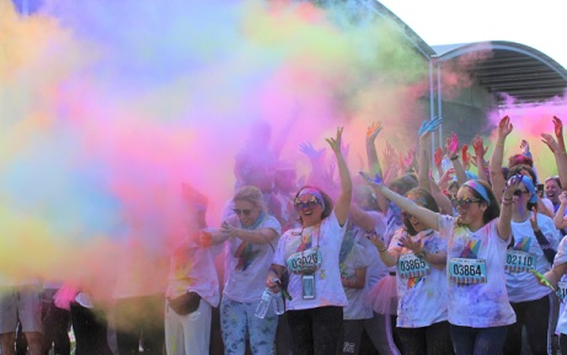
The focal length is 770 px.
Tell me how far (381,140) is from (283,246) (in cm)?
994

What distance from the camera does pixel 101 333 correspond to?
256 inches

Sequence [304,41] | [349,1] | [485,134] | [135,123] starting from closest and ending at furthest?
[135,123]
[304,41]
[349,1]
[485,134]

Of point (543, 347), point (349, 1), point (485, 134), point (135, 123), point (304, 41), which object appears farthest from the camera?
point (485, 134)

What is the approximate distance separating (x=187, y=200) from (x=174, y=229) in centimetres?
29

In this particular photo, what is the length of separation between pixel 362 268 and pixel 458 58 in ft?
58.3

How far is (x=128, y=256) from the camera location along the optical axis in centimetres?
629

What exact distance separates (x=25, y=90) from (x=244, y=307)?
2818 millimetres

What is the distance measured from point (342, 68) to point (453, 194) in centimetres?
411

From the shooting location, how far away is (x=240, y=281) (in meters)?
6.07

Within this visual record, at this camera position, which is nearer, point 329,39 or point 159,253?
point 159,253

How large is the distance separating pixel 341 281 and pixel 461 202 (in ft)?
3.94

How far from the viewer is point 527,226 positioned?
5.73 meters

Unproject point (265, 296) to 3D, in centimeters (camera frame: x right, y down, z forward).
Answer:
(-13, 85, 553)

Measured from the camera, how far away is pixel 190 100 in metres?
7.28

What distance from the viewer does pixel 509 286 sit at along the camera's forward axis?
5.70 meters

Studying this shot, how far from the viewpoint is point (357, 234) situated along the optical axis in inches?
247

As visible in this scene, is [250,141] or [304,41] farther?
[304,41]

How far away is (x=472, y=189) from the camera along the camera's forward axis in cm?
499

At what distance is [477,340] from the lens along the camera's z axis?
4.83 m

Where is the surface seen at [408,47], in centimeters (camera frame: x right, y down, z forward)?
(276, -286, 1694)

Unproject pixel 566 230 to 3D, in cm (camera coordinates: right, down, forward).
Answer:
(247, 46, 676)

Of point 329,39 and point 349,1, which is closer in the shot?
point 329,39
